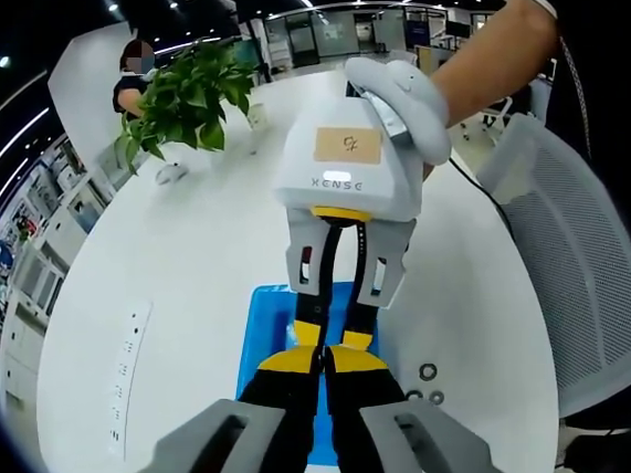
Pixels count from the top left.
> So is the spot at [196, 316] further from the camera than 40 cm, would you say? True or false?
False.
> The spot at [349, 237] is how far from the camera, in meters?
0.323 m.
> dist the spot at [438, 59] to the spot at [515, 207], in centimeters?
526.7 cm.
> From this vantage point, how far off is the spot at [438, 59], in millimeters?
3341 mm.
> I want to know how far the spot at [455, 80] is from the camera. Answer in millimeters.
127 mm.
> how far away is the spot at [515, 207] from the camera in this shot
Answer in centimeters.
30.5 cm.
